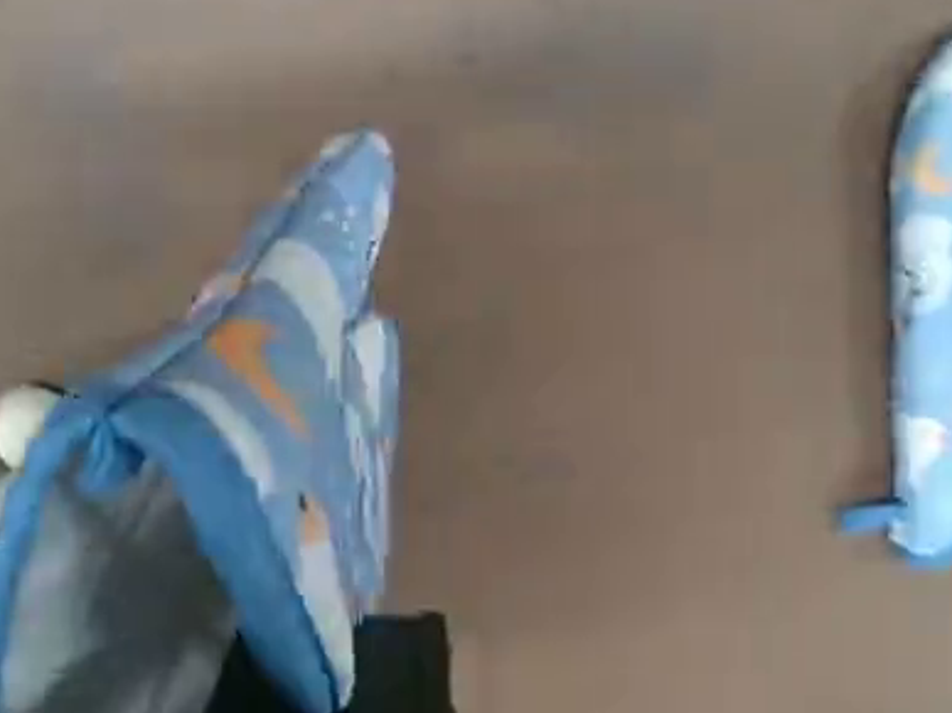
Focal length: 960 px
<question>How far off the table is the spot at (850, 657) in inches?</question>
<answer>0 in.</answer>
